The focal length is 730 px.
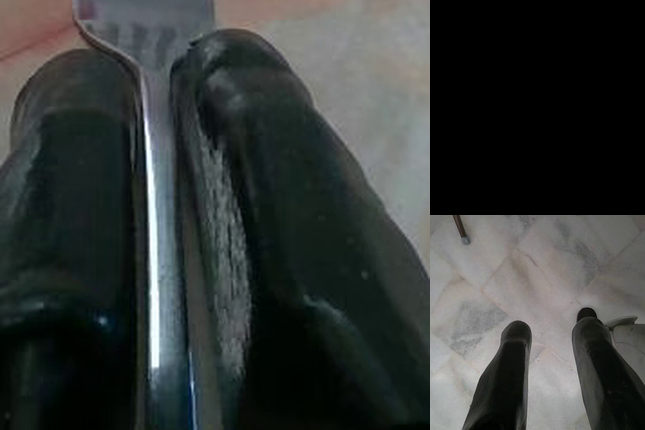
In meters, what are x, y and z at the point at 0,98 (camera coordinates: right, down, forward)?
(-0.032, -0.017, 0.106)

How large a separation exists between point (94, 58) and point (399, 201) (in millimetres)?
51

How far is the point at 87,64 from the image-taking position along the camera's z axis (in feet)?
0.330

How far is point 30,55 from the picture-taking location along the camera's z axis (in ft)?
0.362

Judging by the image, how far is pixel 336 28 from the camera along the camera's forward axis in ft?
0.422

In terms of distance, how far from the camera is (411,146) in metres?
0.120

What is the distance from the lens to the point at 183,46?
11.8 centimetres

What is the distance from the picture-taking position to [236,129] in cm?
7.9

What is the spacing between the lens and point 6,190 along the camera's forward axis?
0.263ft

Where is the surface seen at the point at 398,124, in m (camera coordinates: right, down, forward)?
(0.030, -0.015, 0.122)

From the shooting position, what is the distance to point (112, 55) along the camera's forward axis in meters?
0.116

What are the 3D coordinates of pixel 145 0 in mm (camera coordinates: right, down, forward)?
(-12, -37, 122)

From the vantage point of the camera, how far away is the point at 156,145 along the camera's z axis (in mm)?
107

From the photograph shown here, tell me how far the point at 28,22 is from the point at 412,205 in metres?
0.067
